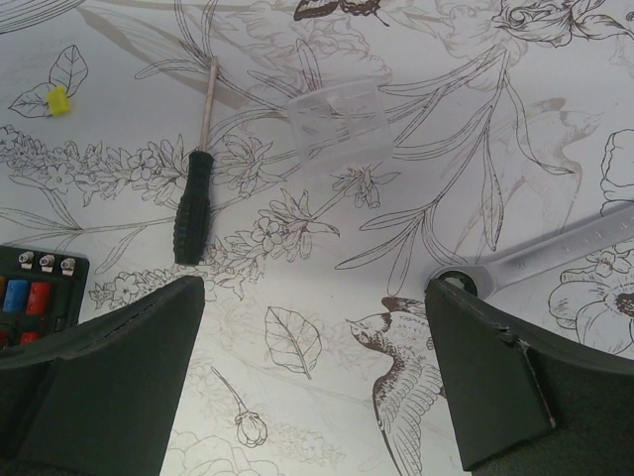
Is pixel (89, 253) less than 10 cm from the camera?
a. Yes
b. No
b.

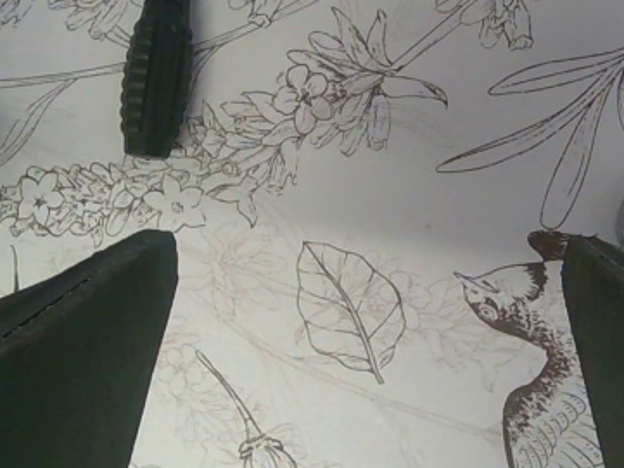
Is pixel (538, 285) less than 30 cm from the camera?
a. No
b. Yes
b.

